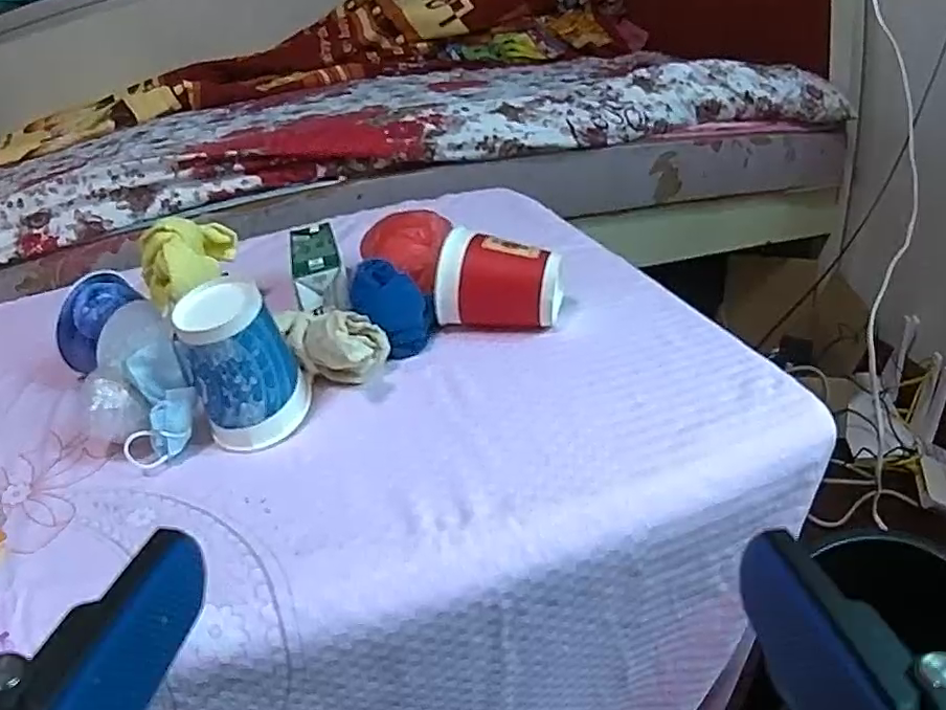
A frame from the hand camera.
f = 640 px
Suppose this picture is shown in a mirrored, selfie-style preview. Does the red paper cup located at <494, 283> appear on the left or right side of the blue paper cup located at <255, 396>? left
Suppose the picture is reflected across a vertical line. Would the red paper cup located at <494, 283> then sit to the right or left of the blue paper cup located at <255, 396>? left
If the image is read out row by row starting from the top, is the blue paper cup located at <255, 396> reached before the red paper cup located at <494, 283>? no
